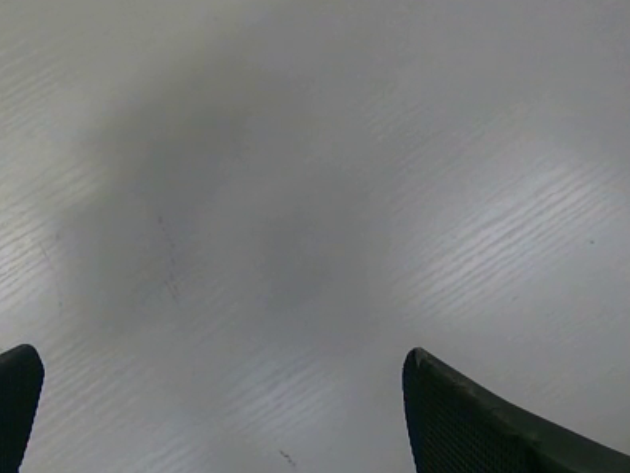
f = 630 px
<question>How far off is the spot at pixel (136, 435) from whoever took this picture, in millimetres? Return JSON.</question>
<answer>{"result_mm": 287}</answer>
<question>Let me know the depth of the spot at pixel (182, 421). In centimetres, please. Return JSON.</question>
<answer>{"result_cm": 29.3}</answer>
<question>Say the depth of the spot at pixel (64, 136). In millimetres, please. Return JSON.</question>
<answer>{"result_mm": 266}</answer>
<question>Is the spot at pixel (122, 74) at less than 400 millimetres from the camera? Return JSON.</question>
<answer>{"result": true}</answer>
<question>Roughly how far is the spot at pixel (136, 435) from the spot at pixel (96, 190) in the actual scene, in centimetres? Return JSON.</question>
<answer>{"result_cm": 11.8}</answer>
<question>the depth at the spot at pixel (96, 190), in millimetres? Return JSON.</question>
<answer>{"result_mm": 272}</answer>
